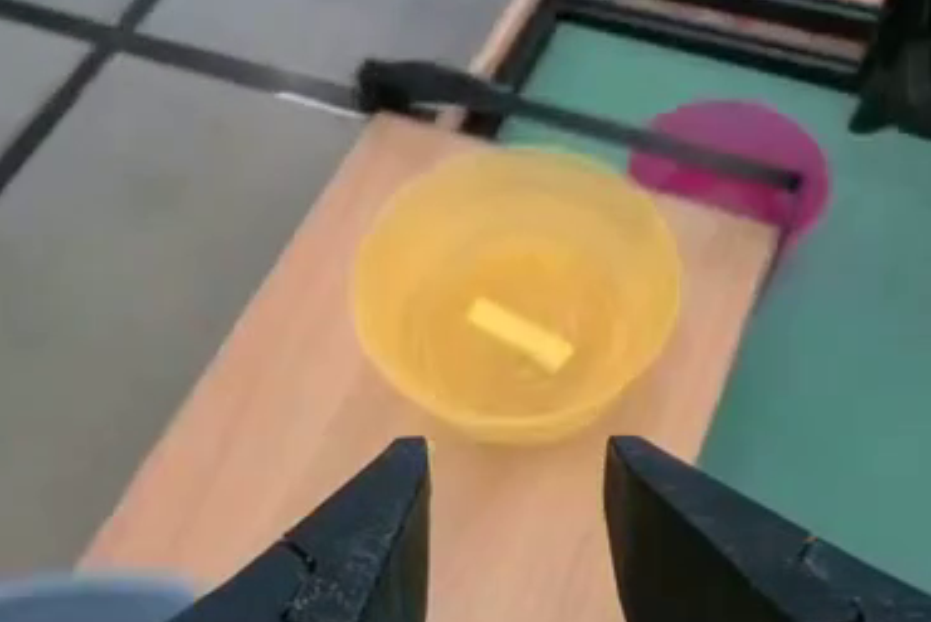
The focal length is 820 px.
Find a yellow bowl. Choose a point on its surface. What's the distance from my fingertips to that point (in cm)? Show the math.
Where the fingertips would meet: at (518, 475), depth: about 11.0 cm
Yellow bowl: at (512, 404), depth: about 31.5 cm
Forward = object depth - fingertip depth = 31.5 - 11.0 = 20.5 cm
Right of the fingertips: about 1.7 cm
Down from the fingertips: about 0.8 cm
Total distance = sqrt(forward^2 + right^2 + down^2) = sqrt(20.5^2 + 1.7^2 + 0.8^2) = 20.6 cm
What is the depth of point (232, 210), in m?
1.644
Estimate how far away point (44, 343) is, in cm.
153.9
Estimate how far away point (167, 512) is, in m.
0.312
